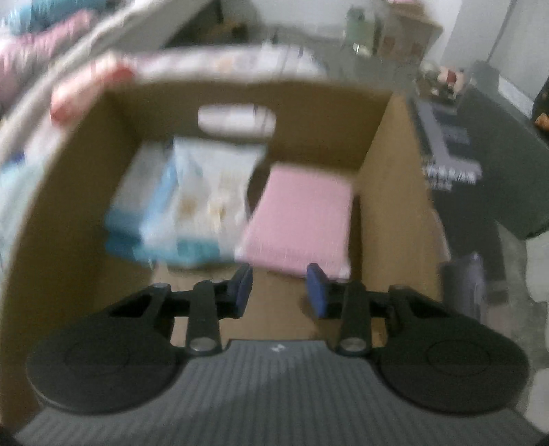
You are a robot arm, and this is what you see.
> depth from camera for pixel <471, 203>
30.8 cm.
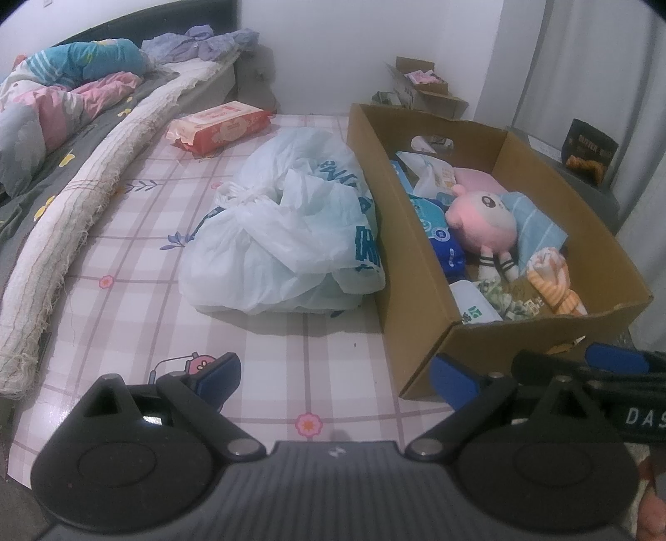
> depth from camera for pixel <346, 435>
22.5 cm.
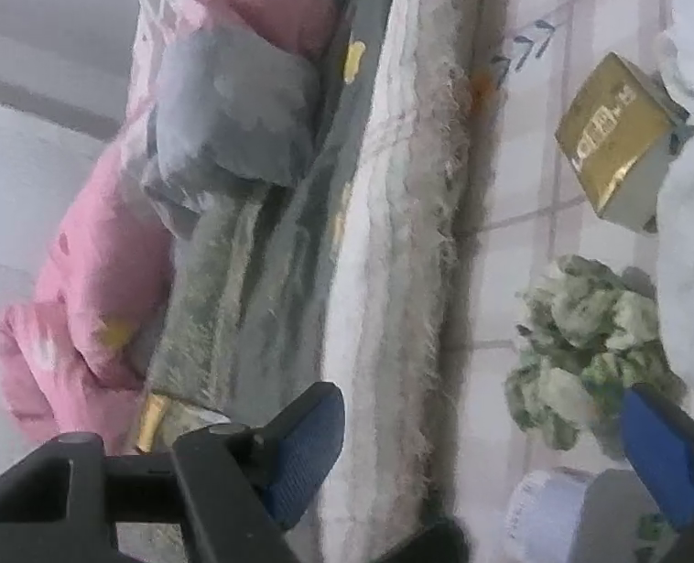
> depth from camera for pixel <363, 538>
35.3 cm.
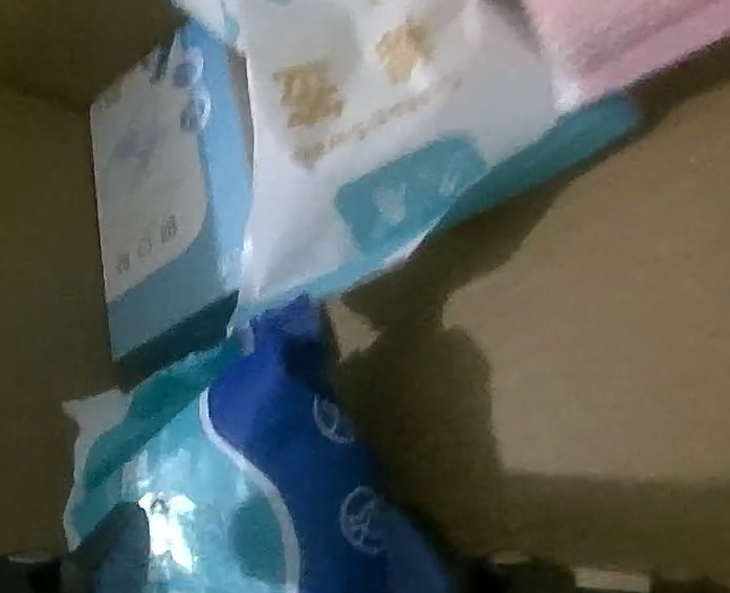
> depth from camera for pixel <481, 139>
17.5 cm.
